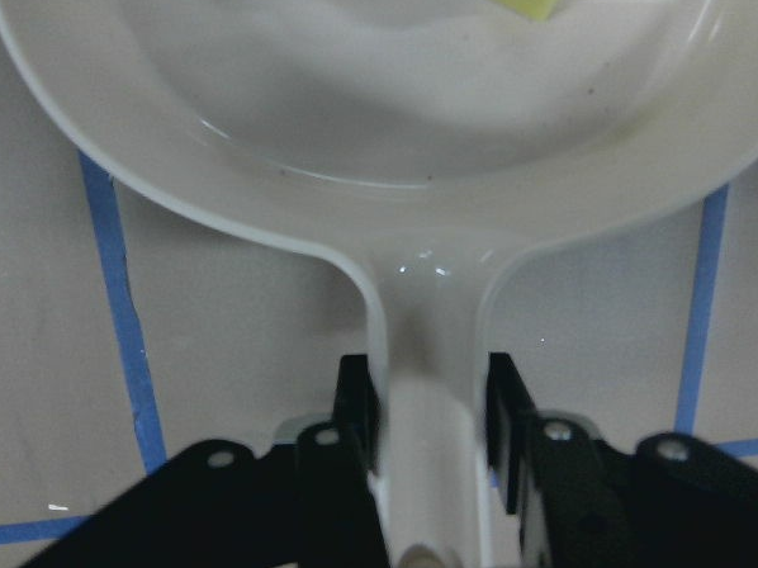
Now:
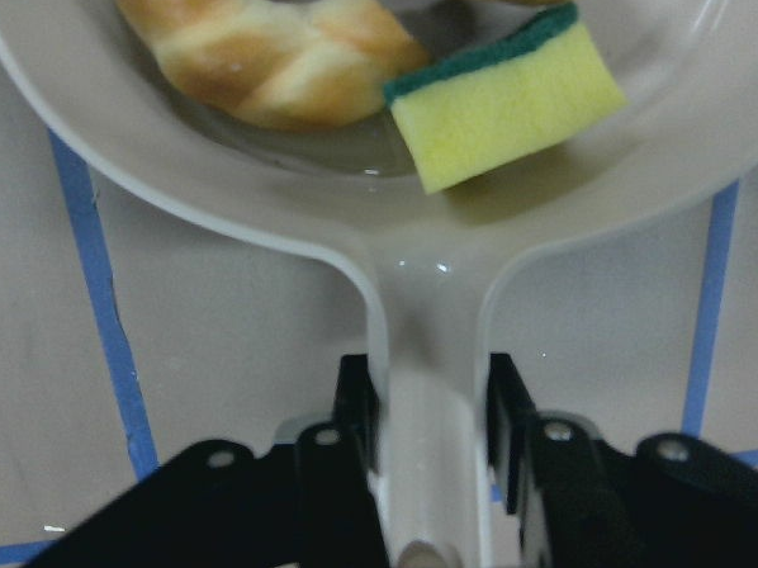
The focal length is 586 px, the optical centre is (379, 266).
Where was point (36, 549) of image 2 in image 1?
[37, 527]
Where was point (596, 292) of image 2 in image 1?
[592, 287]
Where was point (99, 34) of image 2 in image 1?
[128, 20]
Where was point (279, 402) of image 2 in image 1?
[282, 386]
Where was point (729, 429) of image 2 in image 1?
[721, 427]
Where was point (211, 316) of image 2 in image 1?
[219, 299]
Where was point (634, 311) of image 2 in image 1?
[629, 307]
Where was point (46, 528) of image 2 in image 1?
[50, 506]
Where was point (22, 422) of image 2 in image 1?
[31, 399]
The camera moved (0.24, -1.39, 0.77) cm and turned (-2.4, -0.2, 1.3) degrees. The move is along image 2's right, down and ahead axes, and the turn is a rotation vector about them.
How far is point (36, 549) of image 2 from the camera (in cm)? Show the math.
Match in image 1: (37, 527)
Lens distortion: small
Corrected for the turn = (37, 527) rotated by (2.4, 0.2, -1.3) degrees = (51, 505)
Shift in y = 505 − 549 = -44 px
Pixels from centre = 505 − 266 = 239 px
Depth = (focal length × move down − pixels from centre × move ahead) ÷ shift = (586 × (-1.39) − 239 × 0.77) ÷ (-44) = (-814.54 − 184.03) ÷ (-44) = -998.57 ÷ (-44) = 22.7 cm
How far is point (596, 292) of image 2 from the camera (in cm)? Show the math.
Match in image 1: (592, 287)
Lens distortion: small
Corrected for the turn = (592, 287) rotated by (2.4, 0.2, -1.3) degrees = (594, 258)
Shift in y = 258 − 292 = -34 px
Pixels from centre = 258 − 266 = -8 px
Depth = (focal length × move down − pixels from centre × move ahead) ÷ shift = (586 × (-1.39) − (-8) × 0.77) ÷ (-34) = (-814.54 − (-6.16)) ÷ (-34) = -808.38 ÷ (-34) = 23.8 cm
